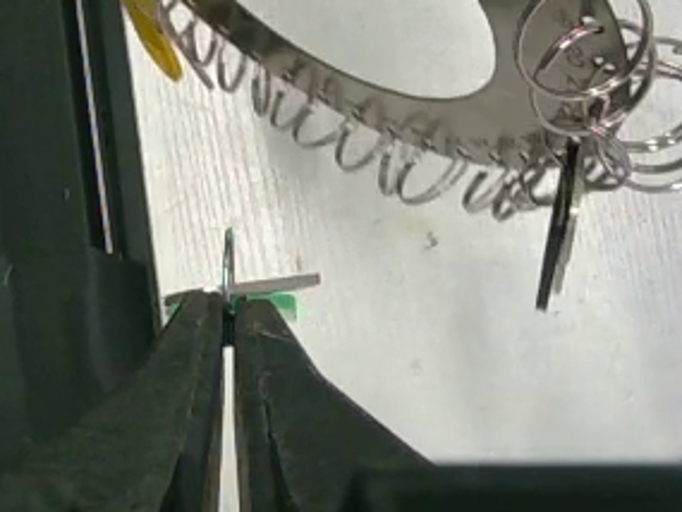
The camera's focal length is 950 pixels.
**What is the Euclidean distance between point (408, 331) and point (171, 336), in centimeters? Leave out the unit.**
23.2

**Pick the farther one: point (336, 369) or point (171, 336).**
point (336, 369)

**Tell me how far into the scene point (331, 482) sits, measured from the camera. Report lengths in centimeters. Leave out the unit.**
7.8

**Does point (197, 259) fall at a range of less than 60 centimetres from the camera? True or false?**
True.

**Tell me the distance from the viewpoint to point (163, 132). Report lengths in centimeters. Leave out the unit.**
37.1

**If I'm looking through this camera, how far away is point (391, 199), in centimeters? Leave out the unit.**
35.7

**How far is point (197, 259) from point (163, 132), in centimeters? Leave out the unit.**
5.3

